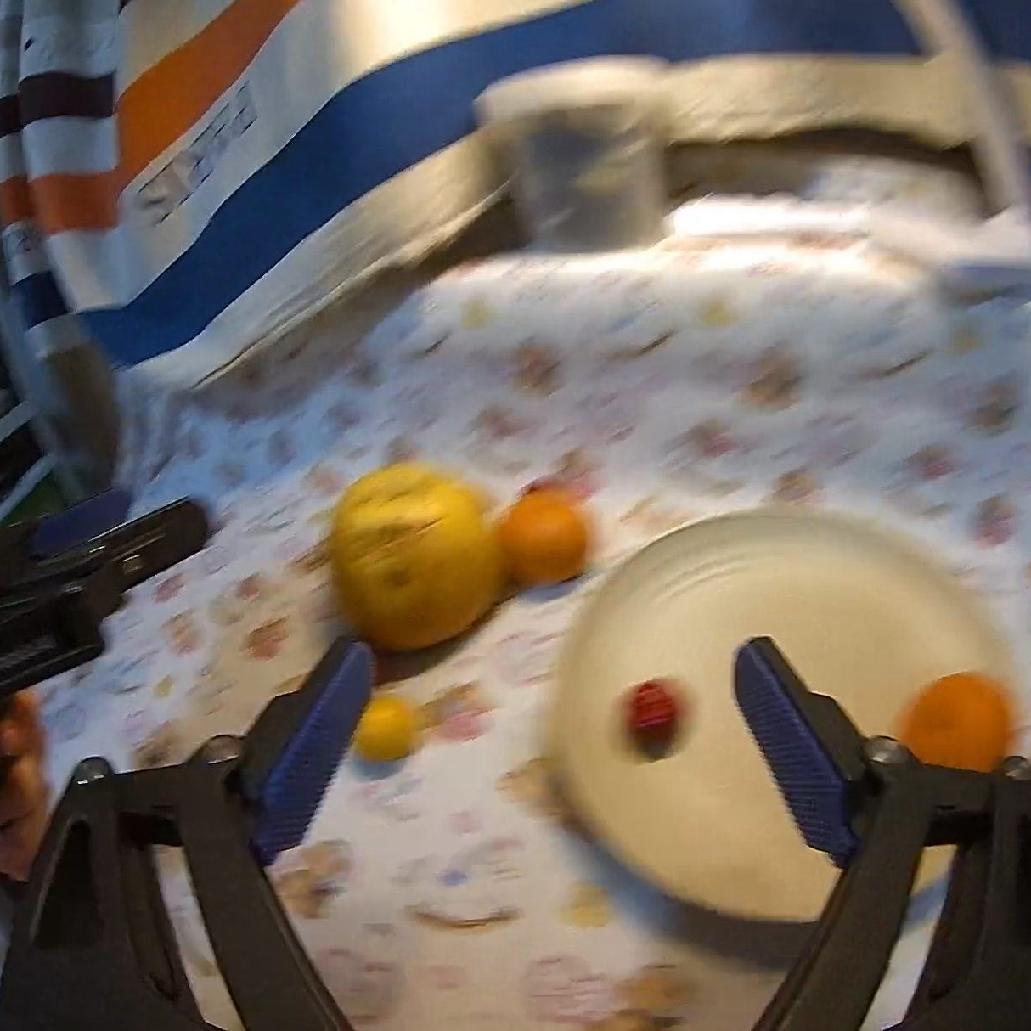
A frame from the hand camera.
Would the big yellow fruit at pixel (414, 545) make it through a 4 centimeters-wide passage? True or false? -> False.
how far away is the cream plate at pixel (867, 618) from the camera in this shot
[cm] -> 20.5 centimeters, roughly.
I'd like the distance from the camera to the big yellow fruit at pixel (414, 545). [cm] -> 21.1 centimeters or so.
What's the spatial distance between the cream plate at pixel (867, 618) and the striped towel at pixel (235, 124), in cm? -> Best guess: 45.7 centimeters.
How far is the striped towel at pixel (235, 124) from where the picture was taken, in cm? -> Estimated at 22.1 centimeters.
